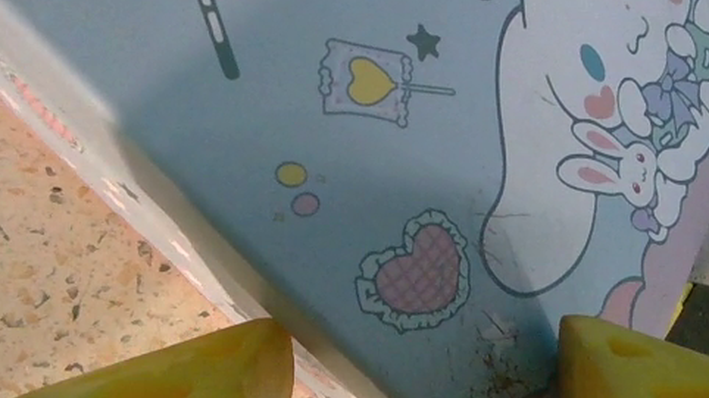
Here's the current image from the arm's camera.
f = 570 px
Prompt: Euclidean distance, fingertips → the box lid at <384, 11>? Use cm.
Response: Approx. 5.5 cm

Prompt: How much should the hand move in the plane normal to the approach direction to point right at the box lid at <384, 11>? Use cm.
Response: 0.6 cm left, then 5.1 cm up

